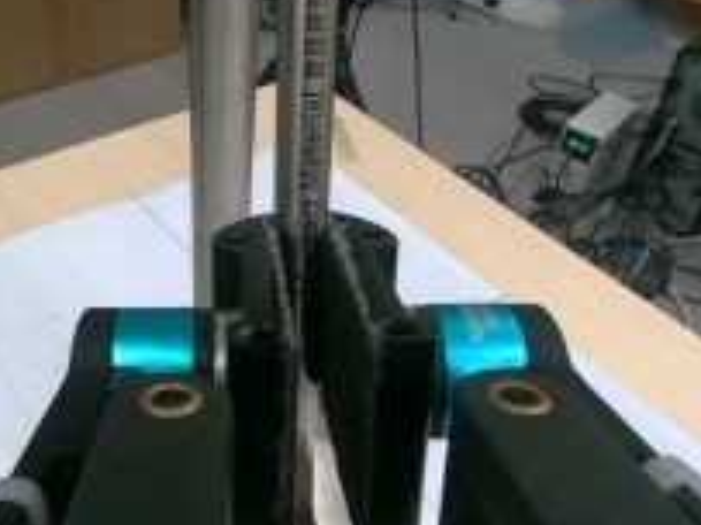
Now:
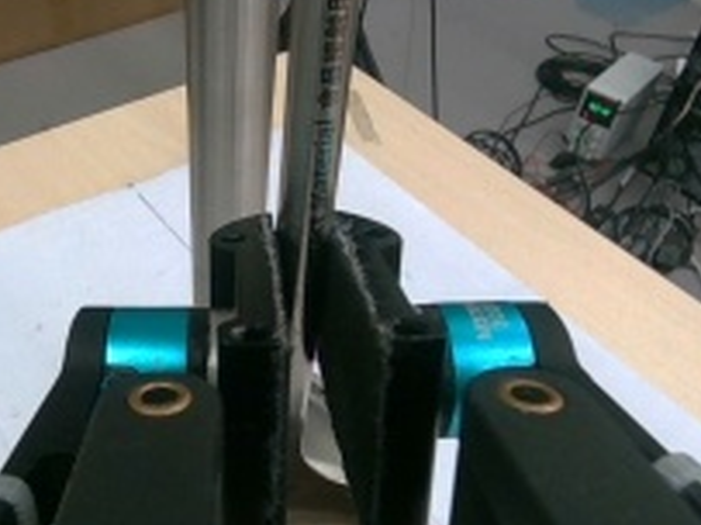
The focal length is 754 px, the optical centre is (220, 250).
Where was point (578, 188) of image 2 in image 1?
[560, 220]
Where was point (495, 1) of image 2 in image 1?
[479, 44]
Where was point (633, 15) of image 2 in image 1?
[612, 57]
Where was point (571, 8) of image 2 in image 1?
[552, 51]
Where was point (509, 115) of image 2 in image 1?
[493, 152]
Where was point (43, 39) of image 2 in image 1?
[45, 79]
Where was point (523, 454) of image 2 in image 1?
on the gripper
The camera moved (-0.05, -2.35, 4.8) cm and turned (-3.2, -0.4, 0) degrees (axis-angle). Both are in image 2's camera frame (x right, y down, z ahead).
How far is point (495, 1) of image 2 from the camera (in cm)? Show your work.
Same point in image 1: (479, 44)
Lens distortion: small
Corrected for the turn = (479, 44) rotated by (3.2, 0.4, 0) degrees = (489, -3)
Parallax in x = 489 − 495 = -6 px, too small to triangulate
Estimated depth ≈ 203.7 cm
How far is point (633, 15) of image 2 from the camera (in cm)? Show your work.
Same point in image 1: (612, 57)
Lens distortion: small
Corrected for the turn = (612, 57) rotated by (3.2, 0.4, 0) degrees = (625, 11)
Parallax in x = 625 − 633 = -8 px, too small to triangulate
Estimated depth ≈ 198.5 cm
